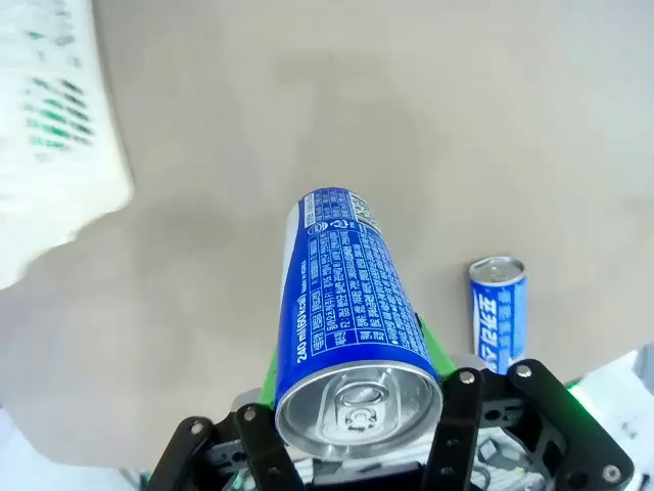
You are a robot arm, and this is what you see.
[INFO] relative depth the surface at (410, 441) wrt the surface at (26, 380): -25.4 centimeters
